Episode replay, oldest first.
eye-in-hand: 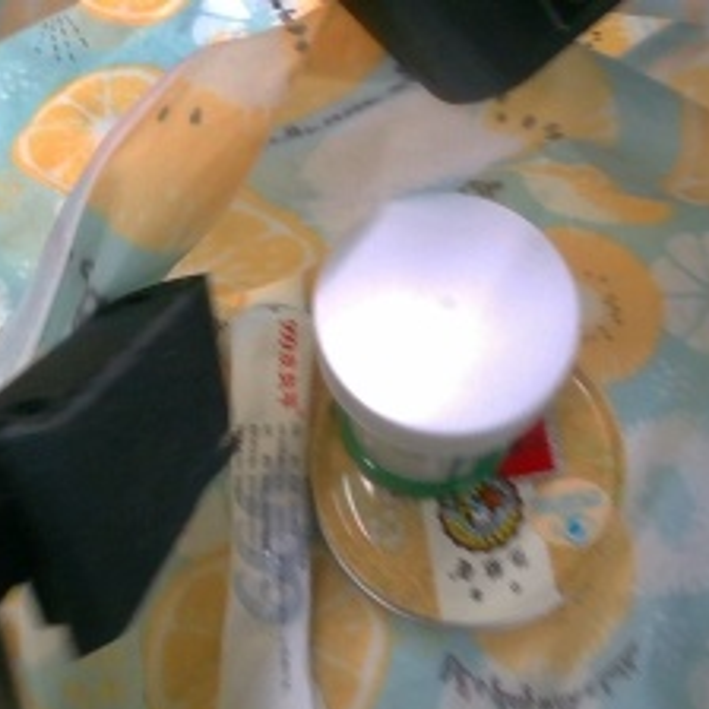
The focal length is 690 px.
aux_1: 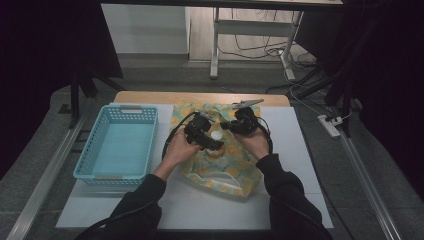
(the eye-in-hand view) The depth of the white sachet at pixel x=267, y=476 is 14.7 centimetres.
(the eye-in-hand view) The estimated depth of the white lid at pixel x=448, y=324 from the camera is 10.4 centimetres.
